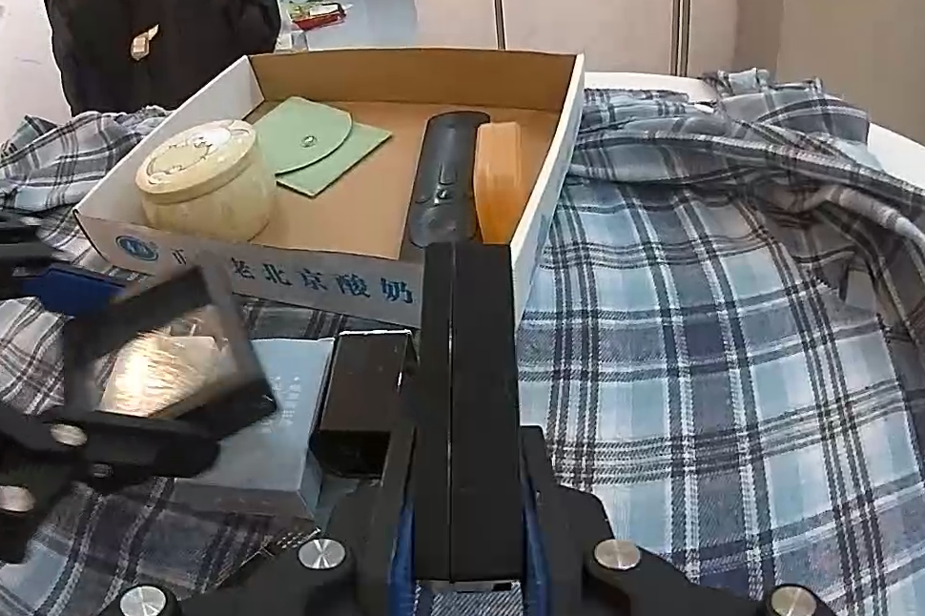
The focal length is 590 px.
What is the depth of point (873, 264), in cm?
22.5
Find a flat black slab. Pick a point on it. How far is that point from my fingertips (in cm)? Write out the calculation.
Where the fingertips would meet: pixel (463, 453), depth: about 12.9 cm
Flat black slab: pixel (464, 400), depth: about 10.9 cm
Ahead = object depth - fingertip depth = 10.9 - 12.9 = -2.0 cm
Right of the fingertips: about 0.0 cm
Down from the fingertips: about -1.6 cm
Distance = sqrt(ahead^2 + right^2 + down^2) = sqrt((-2.0)^2 + 0.0^2 + (-1.6)^2) = 2.6 cm
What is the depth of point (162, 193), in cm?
25.5
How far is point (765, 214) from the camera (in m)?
0.266
